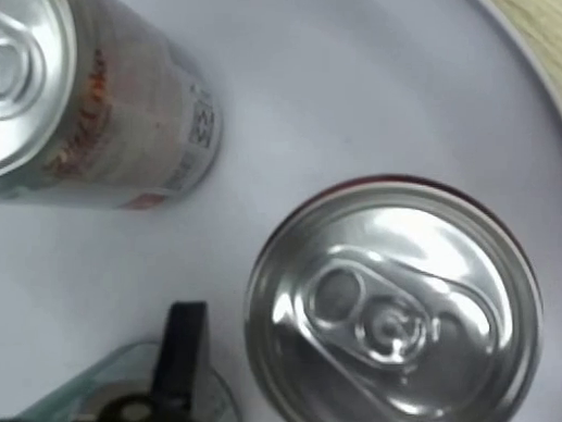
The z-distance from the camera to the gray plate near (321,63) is 25.0cm.
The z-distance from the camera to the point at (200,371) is 13.5cm.
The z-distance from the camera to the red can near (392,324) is 16.2cm.
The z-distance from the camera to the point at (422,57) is 24.4cm.
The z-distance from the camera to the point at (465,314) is 15.9cm.
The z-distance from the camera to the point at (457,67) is 24.2cm.
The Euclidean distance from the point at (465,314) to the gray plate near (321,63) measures 11.6cm.
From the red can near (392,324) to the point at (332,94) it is 10.7cm.
